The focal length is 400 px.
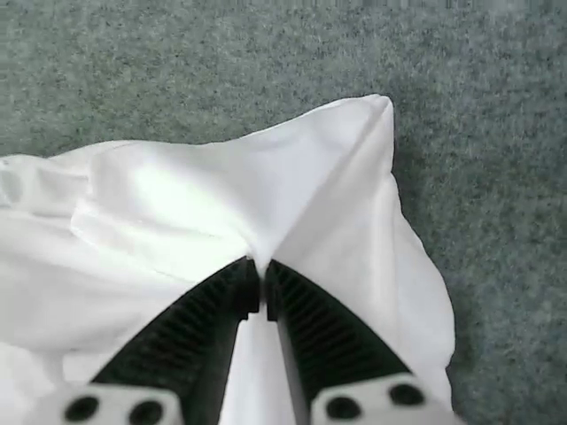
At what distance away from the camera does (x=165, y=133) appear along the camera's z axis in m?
0.22

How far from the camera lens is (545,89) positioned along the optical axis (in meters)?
0.19

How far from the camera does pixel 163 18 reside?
21.7 cm

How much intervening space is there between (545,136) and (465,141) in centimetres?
3.5

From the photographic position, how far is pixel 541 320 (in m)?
0.19

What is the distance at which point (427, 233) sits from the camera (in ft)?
0.66

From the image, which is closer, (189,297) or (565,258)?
(189,297)

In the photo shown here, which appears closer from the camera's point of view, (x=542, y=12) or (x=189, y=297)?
(x=189, y=297)

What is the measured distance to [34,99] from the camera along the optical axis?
232 mm

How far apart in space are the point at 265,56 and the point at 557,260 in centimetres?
17.4

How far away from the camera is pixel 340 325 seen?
0.328 feet

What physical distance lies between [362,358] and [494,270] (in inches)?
5.46

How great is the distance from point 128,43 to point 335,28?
0.366 ft

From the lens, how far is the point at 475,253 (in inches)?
7.74

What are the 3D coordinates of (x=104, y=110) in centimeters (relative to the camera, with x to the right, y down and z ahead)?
(-9.6, -5.4, 22.5)

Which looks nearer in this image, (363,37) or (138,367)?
(138,367)

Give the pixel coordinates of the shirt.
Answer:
(267, 196)

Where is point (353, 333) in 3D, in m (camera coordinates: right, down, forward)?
(0.018, 0.030, 0.096)
